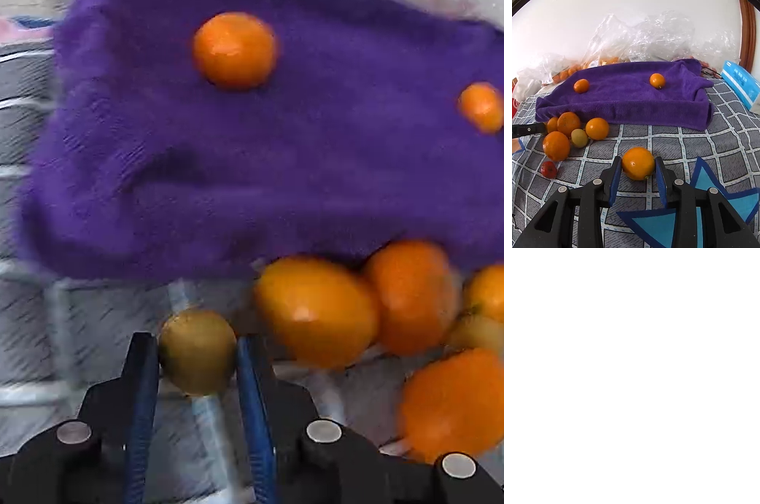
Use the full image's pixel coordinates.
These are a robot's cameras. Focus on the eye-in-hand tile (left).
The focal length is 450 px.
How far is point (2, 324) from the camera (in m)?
0.122
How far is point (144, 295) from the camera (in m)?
0.143
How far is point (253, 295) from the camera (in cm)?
14.9
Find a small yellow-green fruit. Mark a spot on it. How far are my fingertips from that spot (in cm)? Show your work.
Where the fingertips would meet: at (195, 350), depth ≈ 13.1 cm
Small yellow-green fruit: at (197, 353), depth ≈ 11.7 cm
Ahead = object depth - fingertip depth = 11.7 - 13.1 = -1.4 cm
Right of the fingertips ≈ 0.1 cm
Down from the fingertips ≈ -0.3 cm
Total distance = sqrt(ahead^2 + right^2 + down^2) = sqrt((-1.4)^2 + 0.1^2 + (-0.3)^2) = 1.4 cm
